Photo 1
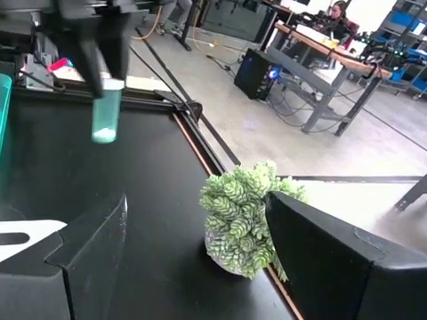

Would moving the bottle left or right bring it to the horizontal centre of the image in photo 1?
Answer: right
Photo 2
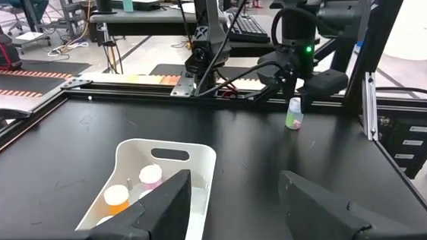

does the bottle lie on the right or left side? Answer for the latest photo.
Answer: right
